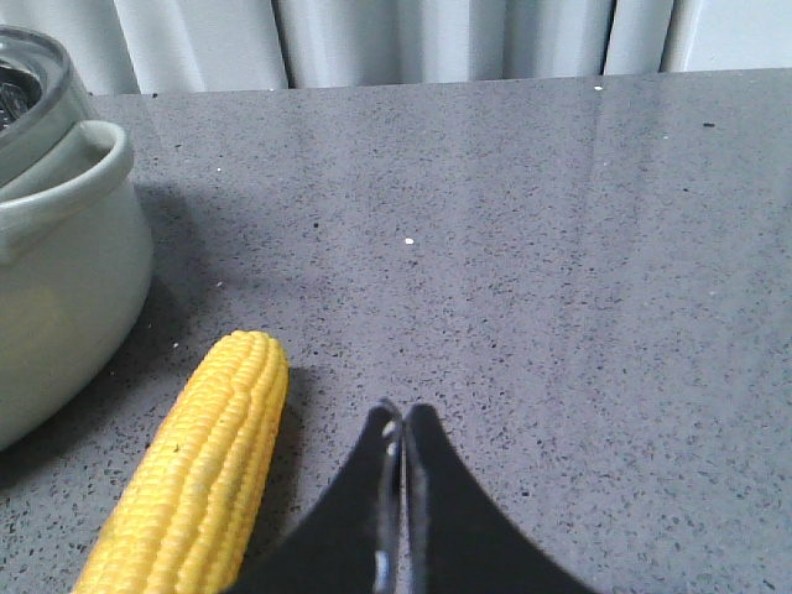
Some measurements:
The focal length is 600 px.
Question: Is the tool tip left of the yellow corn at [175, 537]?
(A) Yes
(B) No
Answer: B

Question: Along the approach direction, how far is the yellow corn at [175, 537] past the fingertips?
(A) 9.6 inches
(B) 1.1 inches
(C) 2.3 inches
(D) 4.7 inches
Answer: C

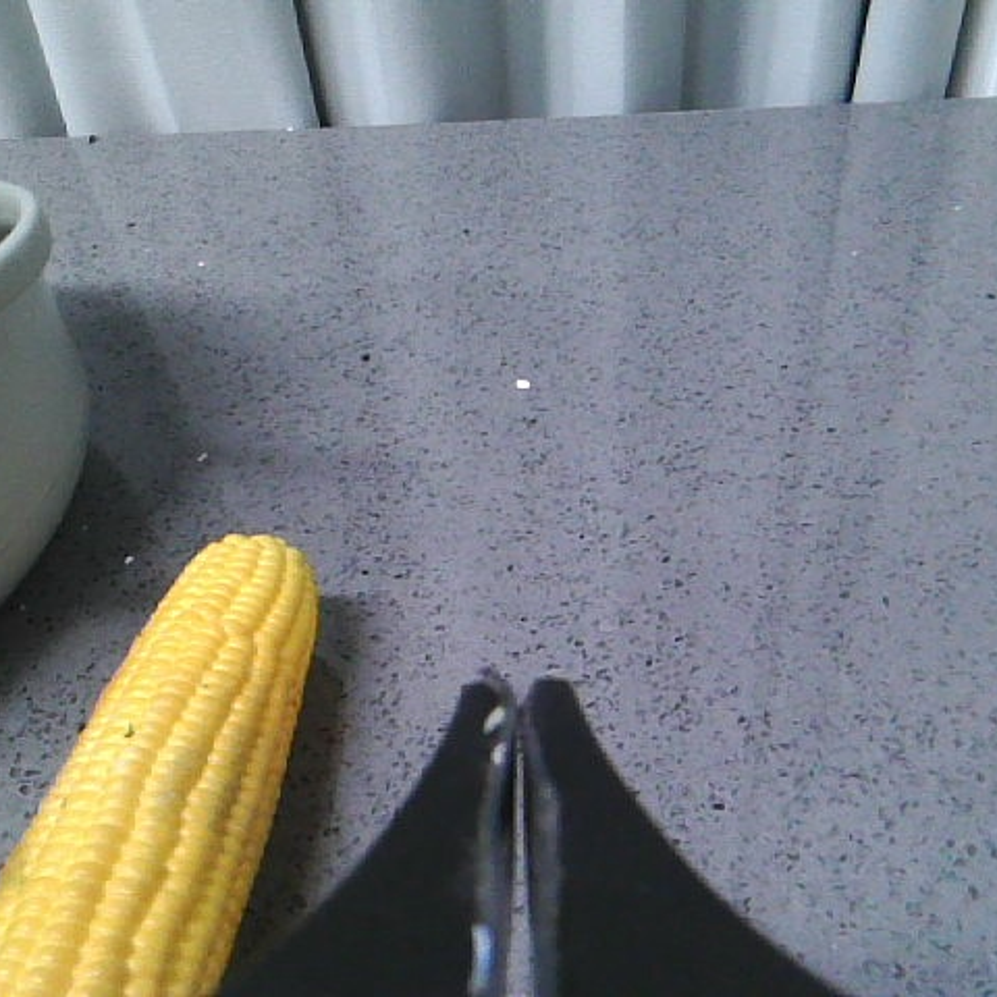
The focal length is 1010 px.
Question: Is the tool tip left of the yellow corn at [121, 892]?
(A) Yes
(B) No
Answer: B

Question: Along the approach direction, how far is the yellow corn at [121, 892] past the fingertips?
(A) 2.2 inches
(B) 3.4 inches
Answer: A

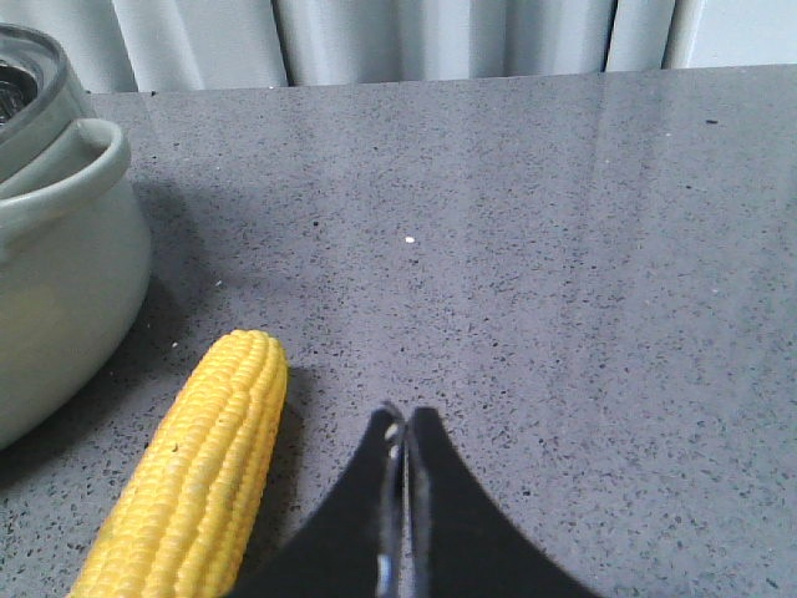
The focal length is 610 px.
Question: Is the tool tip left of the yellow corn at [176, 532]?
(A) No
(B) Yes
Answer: A

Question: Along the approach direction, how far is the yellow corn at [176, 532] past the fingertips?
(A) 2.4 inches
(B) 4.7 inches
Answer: A

